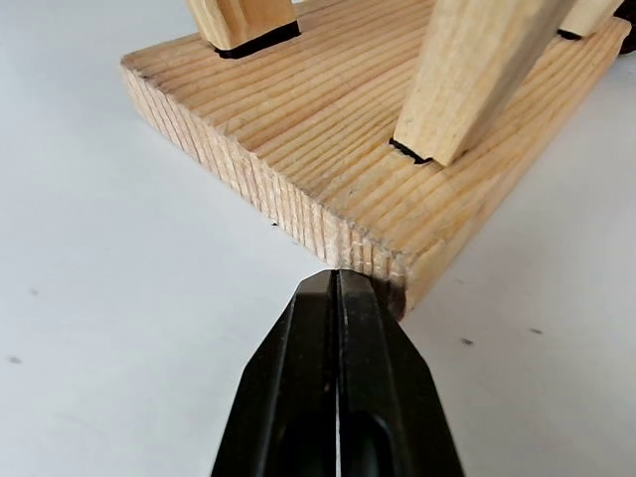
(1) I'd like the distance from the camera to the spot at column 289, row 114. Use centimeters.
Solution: About 11.0 centimeters from the camera.
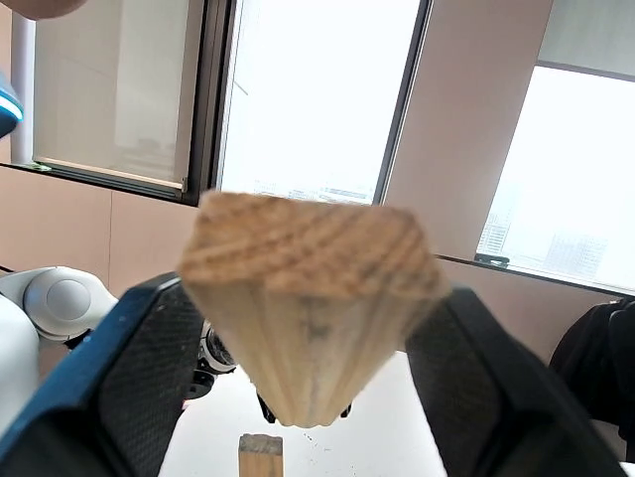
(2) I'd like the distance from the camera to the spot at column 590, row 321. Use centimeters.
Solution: About 112.2 centimeters from the camera.
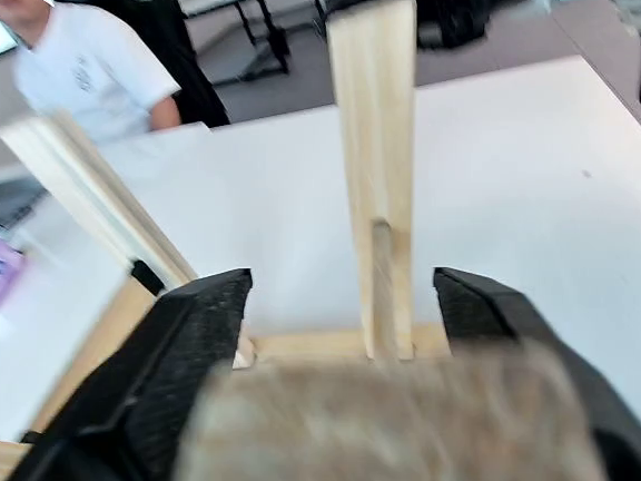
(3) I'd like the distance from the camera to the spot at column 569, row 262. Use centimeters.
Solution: About 29.3 centimeters from the camera.
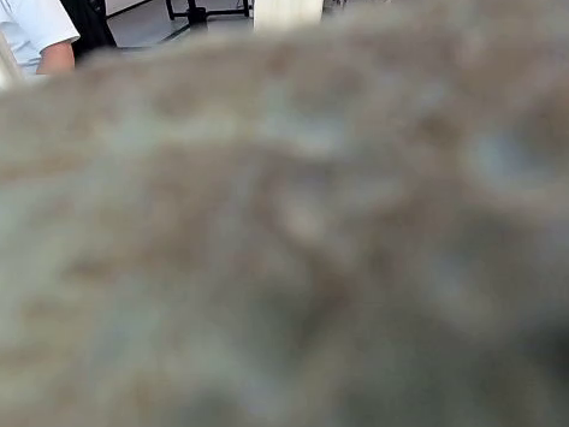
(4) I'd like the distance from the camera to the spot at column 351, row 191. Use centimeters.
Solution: About 7.3 centimeters from the camera.
